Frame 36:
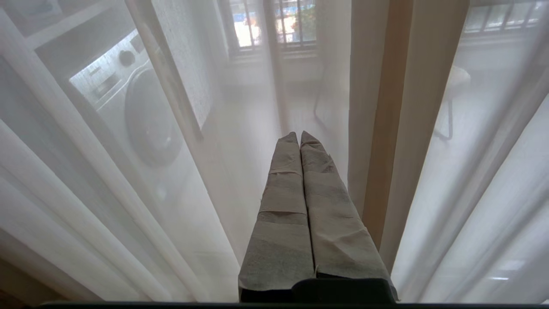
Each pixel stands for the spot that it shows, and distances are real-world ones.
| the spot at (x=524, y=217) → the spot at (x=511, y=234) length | 6.7 cm. |
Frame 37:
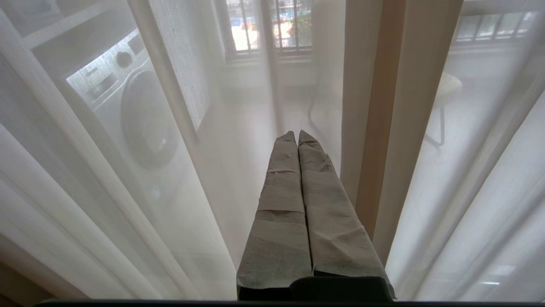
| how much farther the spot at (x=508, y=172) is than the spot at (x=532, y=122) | 7.6 cm. |
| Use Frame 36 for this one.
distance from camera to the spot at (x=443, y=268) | 64.8 cm. |
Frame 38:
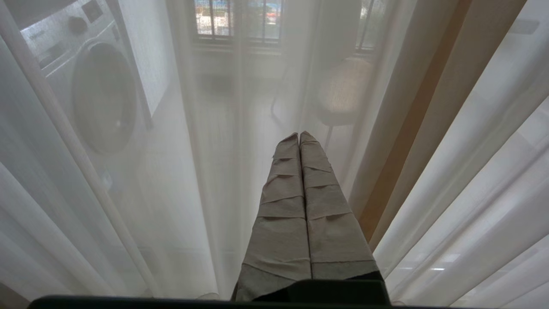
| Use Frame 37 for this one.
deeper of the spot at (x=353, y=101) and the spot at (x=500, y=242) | The spot at (x=500, y=242). |
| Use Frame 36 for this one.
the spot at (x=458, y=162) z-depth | 42.5 cm. |
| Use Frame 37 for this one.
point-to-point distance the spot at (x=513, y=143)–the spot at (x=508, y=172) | 8.5 cm. |
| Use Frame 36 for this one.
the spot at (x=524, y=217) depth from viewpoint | 52.7 cm. |
